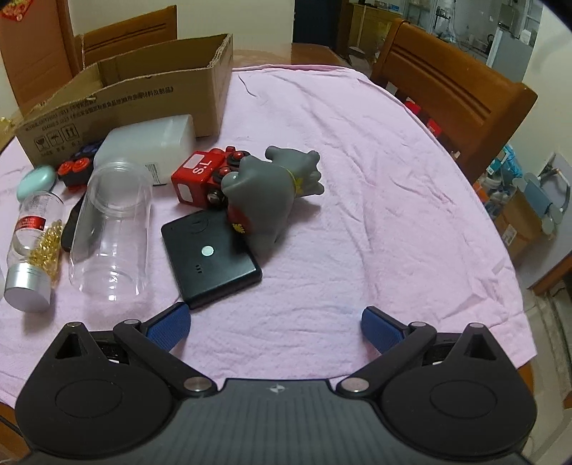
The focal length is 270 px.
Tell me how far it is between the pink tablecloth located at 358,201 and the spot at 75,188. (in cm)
Estimated: 27.2cm.
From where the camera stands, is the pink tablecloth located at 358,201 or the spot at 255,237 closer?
That would be the spot at 255,237.
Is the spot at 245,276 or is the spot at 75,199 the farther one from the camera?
The spot at 75,199 is farther.
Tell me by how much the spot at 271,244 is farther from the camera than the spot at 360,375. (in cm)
Close to 11.2cm.
